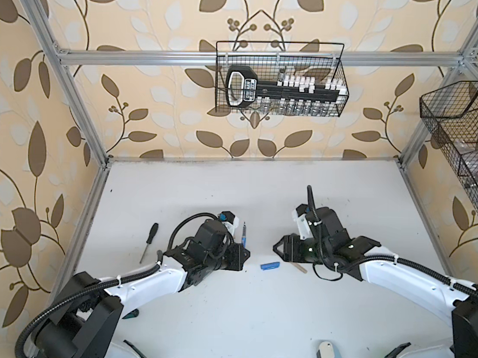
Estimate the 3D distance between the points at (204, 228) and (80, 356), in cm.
32.5
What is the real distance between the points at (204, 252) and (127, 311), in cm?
22.0
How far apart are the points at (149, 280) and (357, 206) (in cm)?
79.2
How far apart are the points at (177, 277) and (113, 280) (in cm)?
14.6
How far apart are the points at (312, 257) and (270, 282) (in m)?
0.22
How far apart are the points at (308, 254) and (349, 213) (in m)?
0.40
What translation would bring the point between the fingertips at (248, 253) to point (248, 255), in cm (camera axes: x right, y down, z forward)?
0.1, 0.3, -1.4
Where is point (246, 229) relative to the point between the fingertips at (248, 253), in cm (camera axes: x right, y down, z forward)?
-0.4, -6.6, 0.1
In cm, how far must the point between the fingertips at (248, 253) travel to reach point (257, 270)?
9.6
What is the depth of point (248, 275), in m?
0.93
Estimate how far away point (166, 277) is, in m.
0.58
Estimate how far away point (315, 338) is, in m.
0.83
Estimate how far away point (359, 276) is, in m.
0.61
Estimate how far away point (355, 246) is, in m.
0.63
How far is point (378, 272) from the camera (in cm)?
56.2
